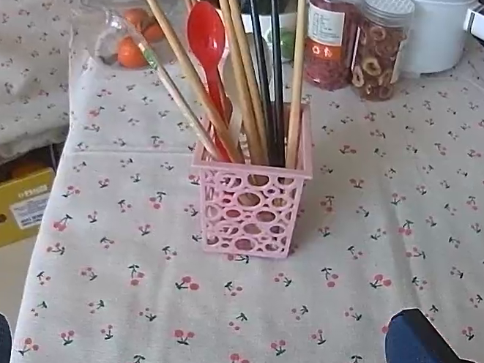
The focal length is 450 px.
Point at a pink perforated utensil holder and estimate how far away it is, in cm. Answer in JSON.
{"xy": [249, 207], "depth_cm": 31.4}
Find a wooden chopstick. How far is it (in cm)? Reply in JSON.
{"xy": [293, 144], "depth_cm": 31.6}
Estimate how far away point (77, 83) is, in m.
0.592
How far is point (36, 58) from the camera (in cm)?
64.5
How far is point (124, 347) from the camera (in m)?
0.301
